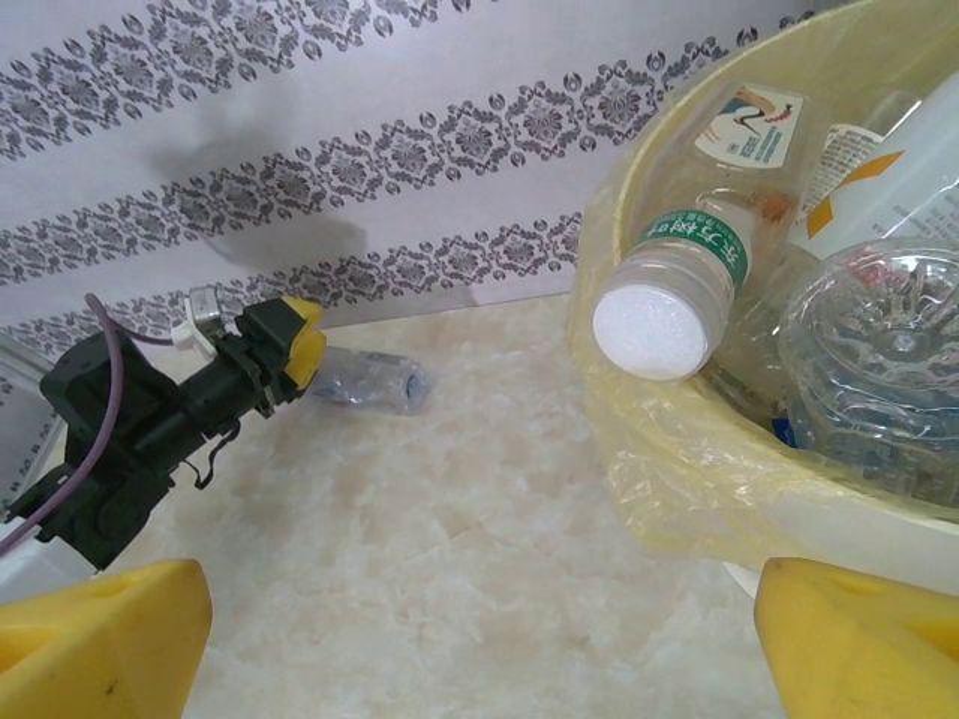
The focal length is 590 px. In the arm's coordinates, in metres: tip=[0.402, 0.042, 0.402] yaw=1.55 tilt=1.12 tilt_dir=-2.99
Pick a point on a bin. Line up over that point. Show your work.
Bin: pixel (839, 516)
Going straight down, the gripper lands: below the image
Offset right in the image: about 0.075 m
Offset up in the image: about 0.039 m
Image right, in the arm's axes = (cos(yaw), sin(yaw)) = (cos(1.55), sin(1.55)) = (0.021, 1.000)
Image up, in the arm's axes = (-sin(yaw), cos(yaw)) = (-1.000, 0.021)
Move = offset right * image right + offset up * image up = 0.075 * (0.021, 1.000) + 0.039 * (-1.000, 0.021) = (-0.037, 0.076) m
Target = tip + move = (0.402, 0.042) + (-0.037, 0.076) = (0.365, 0.118) m
Length of the move = sqrt((-0.037)^2 + 0.076^2) = 0.085 m
Lined up already (within 0.02 m)? 0.085 >= 0.02, so no
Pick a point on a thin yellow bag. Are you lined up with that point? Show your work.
Thin yellow bag: pixel (676, 436)
Going straight down, the gripper lands: below the image
Offset right in the image: about 0.036 m
Offset up in the image: about 0.065 m
Image right, in the arm's axes = (cos(yaw), sin(yaw)) = (cos(1.55), sin(1.55)) = (0.021, 1.000)
Image up, in the arm's axes = (-sin(yaw), cos(yaw)) = (-1.000, 0.021)
Move = offset right * image right + offset up * image up = 0.036 * (0.021, 1.000) + 0.065 * (-1.000, 0.021) = (-0.064, 0.037) m
Target = tip + move = (0.402, 0.042) + (-0.064, 0.037) = (0.338, 0.079) m
Length of the move = sqrt((-0.064)^2 + 0.037^2) = 0.074 m
Lined up (within 0.02 m)? 0.074 >= 0.02, so no
